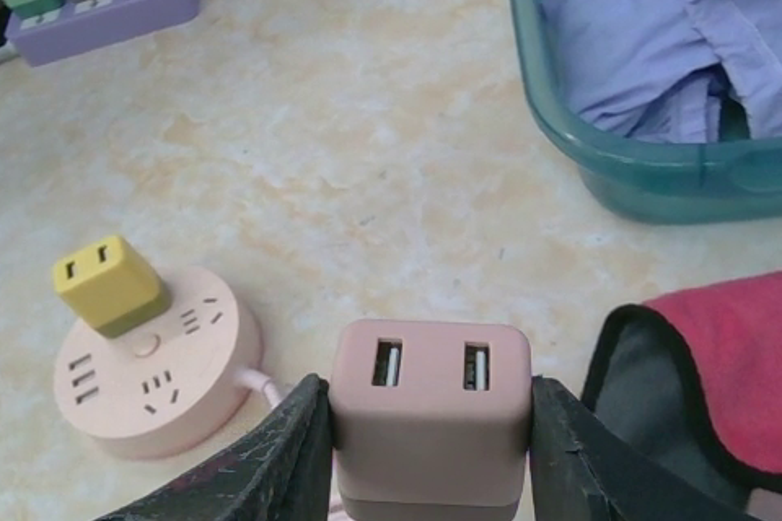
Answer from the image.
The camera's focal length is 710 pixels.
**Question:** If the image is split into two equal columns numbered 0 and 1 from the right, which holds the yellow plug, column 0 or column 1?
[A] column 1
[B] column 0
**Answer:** [A]

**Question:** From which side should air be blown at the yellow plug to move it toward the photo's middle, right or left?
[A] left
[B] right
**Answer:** [A]

